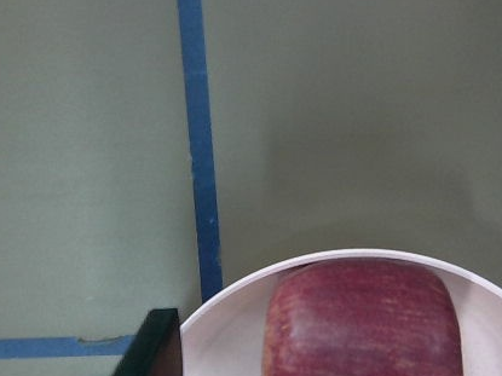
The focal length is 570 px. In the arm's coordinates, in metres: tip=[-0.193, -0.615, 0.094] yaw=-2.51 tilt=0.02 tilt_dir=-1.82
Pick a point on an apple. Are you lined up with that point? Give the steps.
Apple: at (361, 365)
Spot straight below the gripper: (342, 280)
Offset right in the image ≈ 0.005 m
Offset up in the image ≈ -0.022 m
Image right, in the arm's axes = (cos(yaw), sin(yaw)) = (cos(-2.51), sin(-2.51)) = (-0.807, -0.590)
Image up, in the arm's axes = (-sin(yaw), cos(yaw)) = (0.590, -0.807)
Move = offset right × image right + offset up × image up = 0.005 × (-0.807, -0.590) + (-0.022) × (0.590, -0.807) = (-0.017, 0.015) m
New position = tip + move = (-0.193, -0.615) + (-0.017, 0.015) = (-0.210, -0.600) m
Distance to move = √((-0.017)² + 0.015²) = 0.023 m
Lined up (within 0.02 m)? 0.023 ≥ 0.02, so no
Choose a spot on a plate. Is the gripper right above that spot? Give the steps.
Plate: at (480, 290)
Spot straight below the gripper: (342, 280)
Offset right in the image ≈ 0.058 m
Offset up in the image ≈ -0.018 m
Image right, in the arm's axes = (cos(yaw), sin(yaw)) = (cos(-2.51), sin(-2.51)) = (-0.807, -0.590)
Image up, in the arm's axes = (-sin(yaw), cos(yaw)) = (0.590, -0.807)
Move = offset right × image right + offset up × image up = 0.058 × (-0.807, -0.590) + (-0.018) × (0.590, -0.807) = (-0.057, -0.020) m
New position = tip + move = (-0.193, -0.615) + (-0.057, -0.020) = (-0.250, -0.635) m
Distance to move = √((-0.057)² + (-0.020)²) = 0.060 m
Lined up (within 0.02 m)? 0.060 ≥ 0.02, so no
